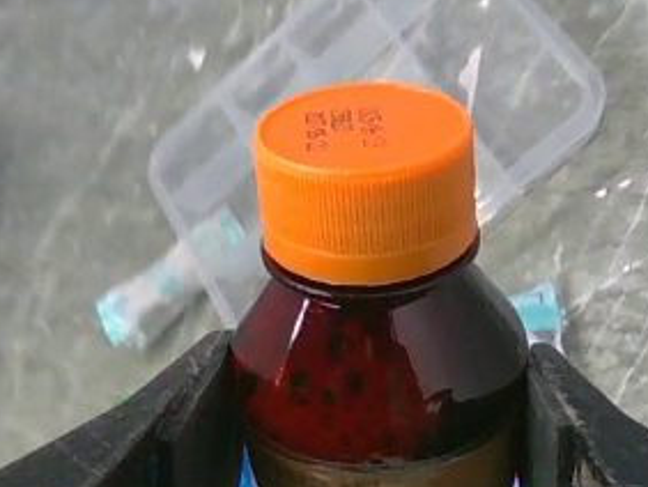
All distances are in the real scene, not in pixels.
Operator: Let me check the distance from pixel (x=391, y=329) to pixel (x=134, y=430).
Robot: 1.4 inches
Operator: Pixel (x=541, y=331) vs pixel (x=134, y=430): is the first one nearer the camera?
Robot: nope
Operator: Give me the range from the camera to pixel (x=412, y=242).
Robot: 4.4 inches
